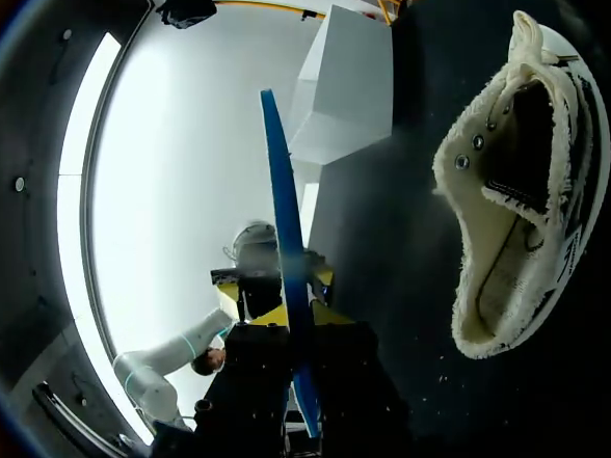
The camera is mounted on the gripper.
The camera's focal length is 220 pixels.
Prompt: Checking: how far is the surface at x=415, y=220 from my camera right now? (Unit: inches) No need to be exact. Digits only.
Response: 10

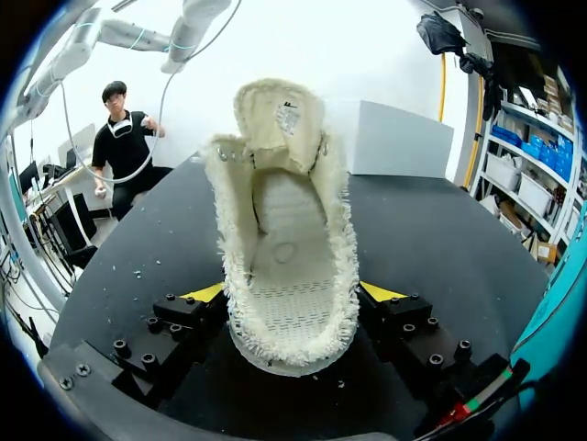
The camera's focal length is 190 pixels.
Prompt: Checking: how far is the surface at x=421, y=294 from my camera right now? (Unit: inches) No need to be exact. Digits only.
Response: 5

